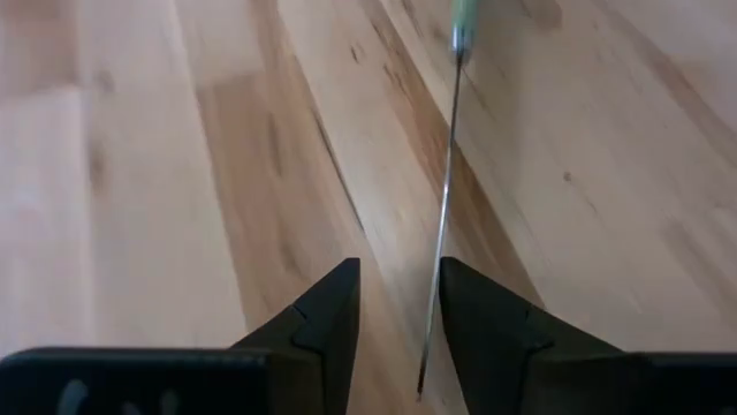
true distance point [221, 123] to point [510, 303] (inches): 4.8
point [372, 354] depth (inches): 4.3
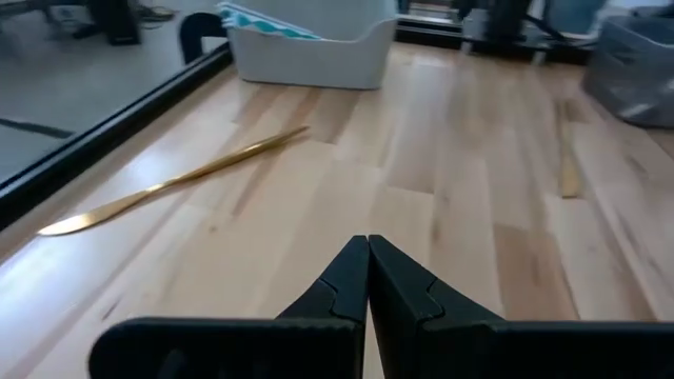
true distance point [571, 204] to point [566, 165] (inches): 2.3
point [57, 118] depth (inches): 76.8
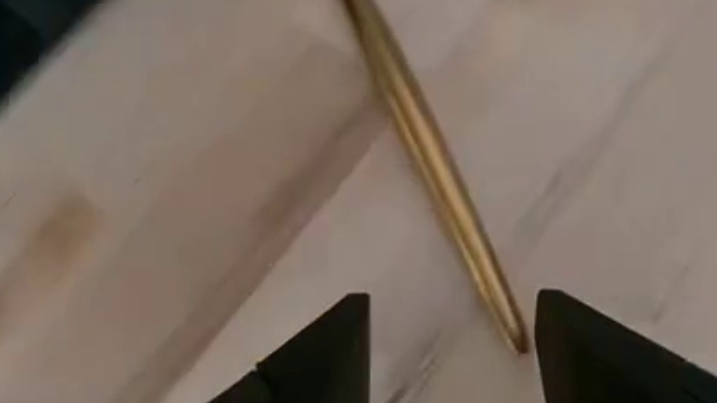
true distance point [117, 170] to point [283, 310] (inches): 2.3
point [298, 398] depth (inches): 2.6
